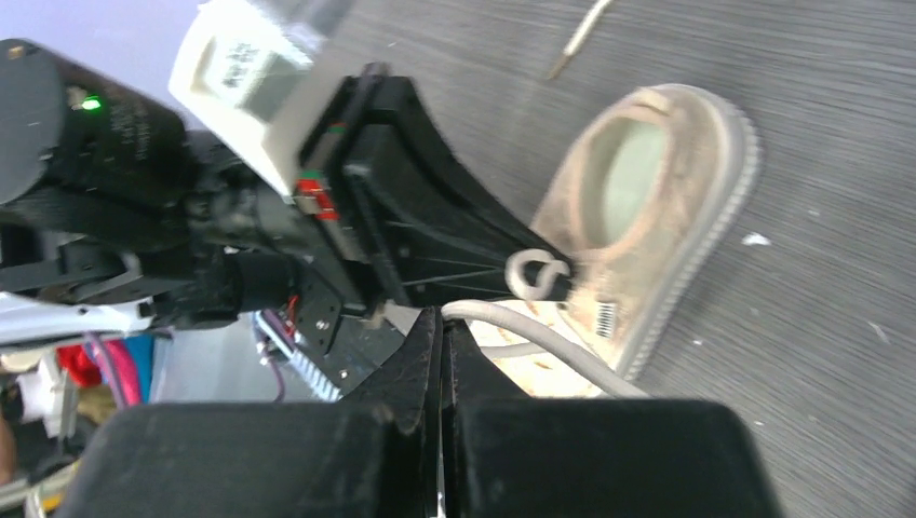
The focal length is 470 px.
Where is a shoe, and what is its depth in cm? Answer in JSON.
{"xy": [654, 180], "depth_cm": 21.2}
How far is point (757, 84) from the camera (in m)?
0.236
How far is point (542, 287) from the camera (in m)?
0.209
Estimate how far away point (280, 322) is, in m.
0.525
